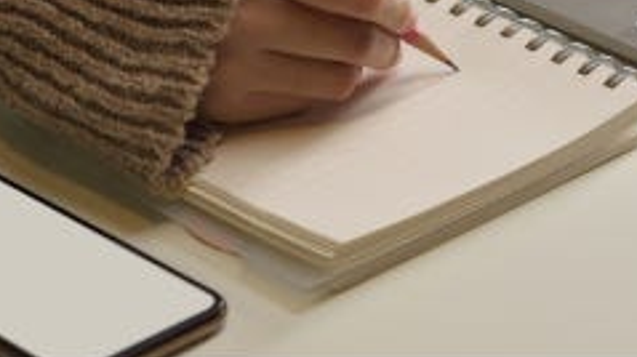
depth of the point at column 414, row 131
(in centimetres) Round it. Approximately 136 centimetres.
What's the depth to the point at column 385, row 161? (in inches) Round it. Around 53 inches.
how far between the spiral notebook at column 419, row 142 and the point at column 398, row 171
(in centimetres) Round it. That's roughly 2 centimetres.
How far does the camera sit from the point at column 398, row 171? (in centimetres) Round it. The depth is 133 centimetres.
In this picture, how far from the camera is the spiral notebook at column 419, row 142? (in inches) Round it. Close to 53 inches.
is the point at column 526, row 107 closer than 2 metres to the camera Yes.
